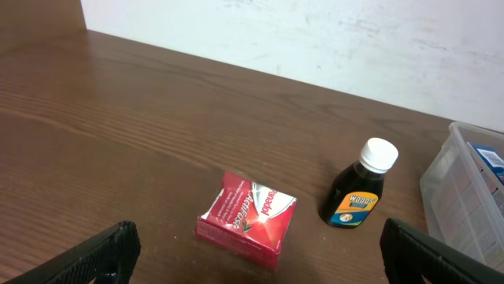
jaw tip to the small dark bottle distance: 19.8 centimeters.
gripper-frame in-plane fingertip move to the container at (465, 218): Right by 21.8 centimeters, down by 11.3 centimeters.
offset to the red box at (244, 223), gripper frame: Left by 0.8 centimeters, down by 10.3 centimeters, forward by 11.3 centimeters.
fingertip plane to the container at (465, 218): 13.0 centimeters.
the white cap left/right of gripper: Right.
